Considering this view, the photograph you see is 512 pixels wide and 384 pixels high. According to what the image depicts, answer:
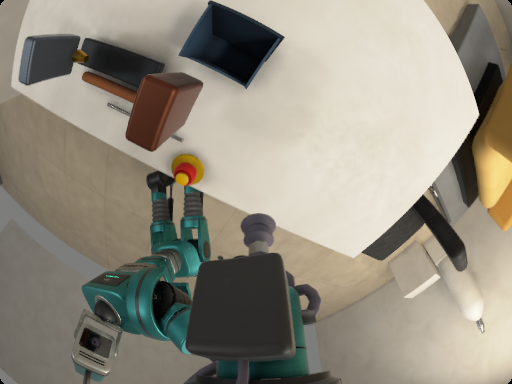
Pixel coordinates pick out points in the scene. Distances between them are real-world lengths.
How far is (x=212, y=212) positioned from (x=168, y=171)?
114.6 centimetres

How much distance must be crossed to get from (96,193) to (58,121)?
33.03 inches

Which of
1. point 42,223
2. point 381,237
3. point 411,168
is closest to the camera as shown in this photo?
point 411,168

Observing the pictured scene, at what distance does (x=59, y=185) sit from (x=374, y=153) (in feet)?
9.12

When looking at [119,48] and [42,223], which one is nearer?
[119,48]

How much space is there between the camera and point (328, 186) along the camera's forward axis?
506 mm

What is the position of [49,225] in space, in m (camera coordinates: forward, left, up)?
(1.807, 3.462, -0.562)

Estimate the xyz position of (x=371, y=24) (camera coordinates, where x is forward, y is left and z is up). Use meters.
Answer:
(0.254, -0.260, 0.377)

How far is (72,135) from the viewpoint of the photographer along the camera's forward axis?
109.1cm

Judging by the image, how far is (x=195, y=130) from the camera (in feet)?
1.35

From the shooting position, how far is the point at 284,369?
1.81 inches

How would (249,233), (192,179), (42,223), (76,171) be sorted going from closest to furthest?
(249,233) → (192,179) → (76,171) → (42,223)

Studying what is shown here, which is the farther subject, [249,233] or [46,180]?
[46,180]

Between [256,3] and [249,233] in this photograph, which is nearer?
[249,233]

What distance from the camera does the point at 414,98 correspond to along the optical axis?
34.4 centimetres

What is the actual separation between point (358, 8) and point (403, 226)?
117.7 cm

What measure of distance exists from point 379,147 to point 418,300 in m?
3.33

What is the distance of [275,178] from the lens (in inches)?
19.28

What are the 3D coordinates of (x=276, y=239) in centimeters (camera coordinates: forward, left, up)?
(179.3, -19.7, -45.7)

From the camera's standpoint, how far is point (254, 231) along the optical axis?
11.7 centimetres

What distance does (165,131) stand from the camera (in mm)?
213

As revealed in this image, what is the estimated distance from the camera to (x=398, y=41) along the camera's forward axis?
26.5 centimetres

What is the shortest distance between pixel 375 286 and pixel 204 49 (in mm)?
3872
